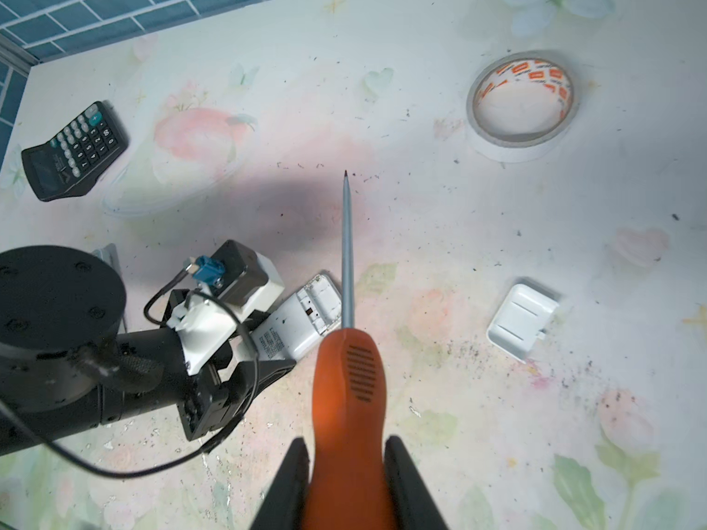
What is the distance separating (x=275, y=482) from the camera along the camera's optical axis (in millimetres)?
73

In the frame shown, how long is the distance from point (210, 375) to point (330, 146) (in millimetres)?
264

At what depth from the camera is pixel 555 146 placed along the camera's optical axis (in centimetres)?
29.9

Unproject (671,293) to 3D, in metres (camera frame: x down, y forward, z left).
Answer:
(0.021, 0.254, -0.249)

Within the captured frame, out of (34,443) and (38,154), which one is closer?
(34,443)

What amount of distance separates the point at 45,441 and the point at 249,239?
0.805 feet

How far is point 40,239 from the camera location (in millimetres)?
492

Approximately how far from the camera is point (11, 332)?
12.4 centimetres

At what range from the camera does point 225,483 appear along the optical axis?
1.043 feet

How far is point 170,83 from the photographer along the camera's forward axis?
48.1 cm

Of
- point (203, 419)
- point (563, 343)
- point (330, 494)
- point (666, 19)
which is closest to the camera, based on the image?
point (330, 494)

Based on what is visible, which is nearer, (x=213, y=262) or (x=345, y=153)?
(x=213, y=262)

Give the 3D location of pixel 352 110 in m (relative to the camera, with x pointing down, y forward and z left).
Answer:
(-0.170, 0.375, 0.002)

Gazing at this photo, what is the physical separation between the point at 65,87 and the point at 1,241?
0.280 metres

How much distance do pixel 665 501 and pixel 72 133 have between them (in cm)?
80.4

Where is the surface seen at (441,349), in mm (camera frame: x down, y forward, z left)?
(73, 290, -81)

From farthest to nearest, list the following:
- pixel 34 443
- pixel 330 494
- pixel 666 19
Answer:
pixel 666 19, pixel 34 443, pixel 330 494

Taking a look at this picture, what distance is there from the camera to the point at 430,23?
37.0 centimetres

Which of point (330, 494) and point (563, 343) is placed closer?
point (330, 494)

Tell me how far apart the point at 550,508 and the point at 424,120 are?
34.8 cm

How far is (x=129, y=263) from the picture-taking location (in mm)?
424

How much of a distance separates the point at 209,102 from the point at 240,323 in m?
0.363

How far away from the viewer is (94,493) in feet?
1.184
